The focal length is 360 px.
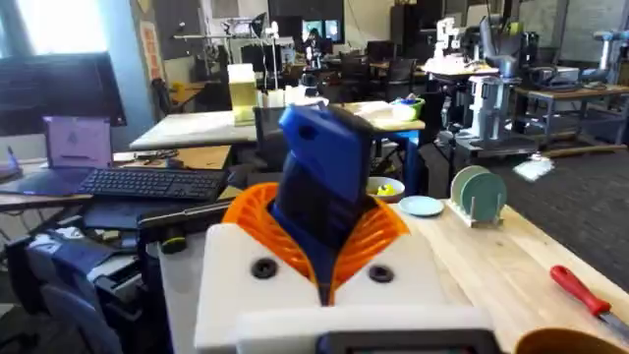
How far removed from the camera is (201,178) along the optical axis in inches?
44.08

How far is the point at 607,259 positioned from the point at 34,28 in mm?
4460

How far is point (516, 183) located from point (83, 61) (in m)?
3.513

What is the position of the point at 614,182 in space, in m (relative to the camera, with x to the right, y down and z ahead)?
(2.738, 0.101, 3.323)

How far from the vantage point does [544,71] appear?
12.573 feet

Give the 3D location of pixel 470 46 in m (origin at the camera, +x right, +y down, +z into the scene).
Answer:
(1.788, -1.476, 4.247)

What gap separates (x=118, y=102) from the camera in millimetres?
1754

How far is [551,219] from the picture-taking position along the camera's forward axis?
2732mm

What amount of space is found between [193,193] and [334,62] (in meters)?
4.362

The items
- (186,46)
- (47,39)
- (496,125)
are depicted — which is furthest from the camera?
(186,46)

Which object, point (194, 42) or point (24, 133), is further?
point (194, 42)

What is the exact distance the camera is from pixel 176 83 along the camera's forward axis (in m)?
4.985

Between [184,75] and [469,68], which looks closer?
[469,68]

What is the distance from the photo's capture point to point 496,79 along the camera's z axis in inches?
141.71

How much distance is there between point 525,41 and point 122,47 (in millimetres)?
4037

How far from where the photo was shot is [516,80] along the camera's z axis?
3547 millimetres

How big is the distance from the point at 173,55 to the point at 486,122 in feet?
13.334

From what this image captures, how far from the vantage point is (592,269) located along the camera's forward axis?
68.0 centimetres

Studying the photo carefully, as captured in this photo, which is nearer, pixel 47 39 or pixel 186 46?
pixel 47 39

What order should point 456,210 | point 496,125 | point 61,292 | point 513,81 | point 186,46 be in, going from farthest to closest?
1. point 186,46
2. point 496,125
3. point 513,81
4. point 456,210
5. point 61,292

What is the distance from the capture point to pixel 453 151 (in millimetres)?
3672

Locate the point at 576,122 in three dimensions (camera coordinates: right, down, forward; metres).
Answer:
(3.332, -0.636, 4.646)

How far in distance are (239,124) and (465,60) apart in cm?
300.7
